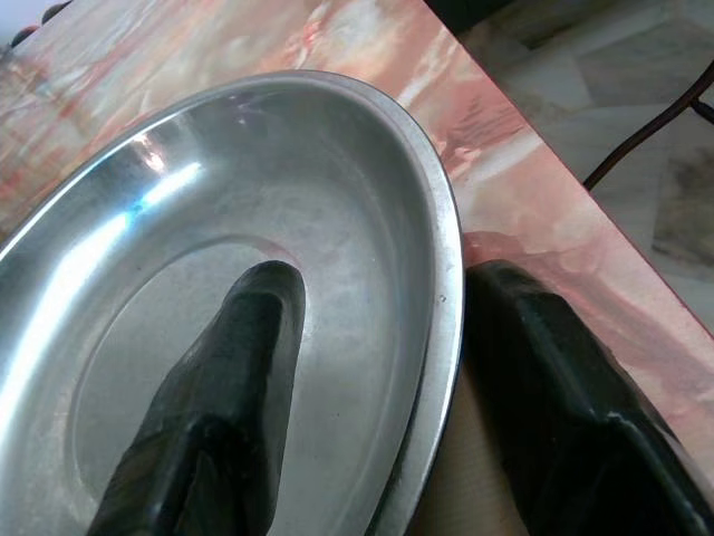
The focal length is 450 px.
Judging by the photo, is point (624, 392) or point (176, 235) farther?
point (176, 235)

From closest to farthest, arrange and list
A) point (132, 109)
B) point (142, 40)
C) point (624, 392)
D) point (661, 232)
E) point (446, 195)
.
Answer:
point (624, 392), point (446, 195), point (132, 109), point (142, 40), point (661, 232)

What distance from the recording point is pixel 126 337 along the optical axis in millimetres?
163

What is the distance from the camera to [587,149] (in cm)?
95.4

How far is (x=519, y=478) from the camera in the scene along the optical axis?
0.239ft

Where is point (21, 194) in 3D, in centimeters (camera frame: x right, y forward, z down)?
(-24.3, 32.7, -5.0)

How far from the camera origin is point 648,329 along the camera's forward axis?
0.087 meters

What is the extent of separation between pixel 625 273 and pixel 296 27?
0.720 ft

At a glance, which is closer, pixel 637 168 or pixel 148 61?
pixel 148 61

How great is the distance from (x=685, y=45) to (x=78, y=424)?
125.7 cm

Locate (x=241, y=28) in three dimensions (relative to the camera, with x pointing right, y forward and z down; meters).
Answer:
(-0.072, 0.286, -0.151)

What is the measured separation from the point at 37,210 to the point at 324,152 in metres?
0.122

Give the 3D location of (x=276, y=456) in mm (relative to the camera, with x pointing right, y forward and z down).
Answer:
(-12, 68, 29)

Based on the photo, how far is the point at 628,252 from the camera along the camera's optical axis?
0.097m

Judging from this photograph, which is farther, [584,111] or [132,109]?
[584,111]

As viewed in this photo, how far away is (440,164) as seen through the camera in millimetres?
105

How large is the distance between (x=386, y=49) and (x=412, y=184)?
106 millimetres

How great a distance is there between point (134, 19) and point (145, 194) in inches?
15.41

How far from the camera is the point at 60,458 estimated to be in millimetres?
143

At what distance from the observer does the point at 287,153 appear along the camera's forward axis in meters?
0.162

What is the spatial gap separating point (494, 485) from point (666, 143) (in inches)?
39.90

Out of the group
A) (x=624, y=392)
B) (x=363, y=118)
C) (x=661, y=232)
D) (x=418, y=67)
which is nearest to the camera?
(x=624, y=392)

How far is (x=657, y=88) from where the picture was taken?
0.937 metres
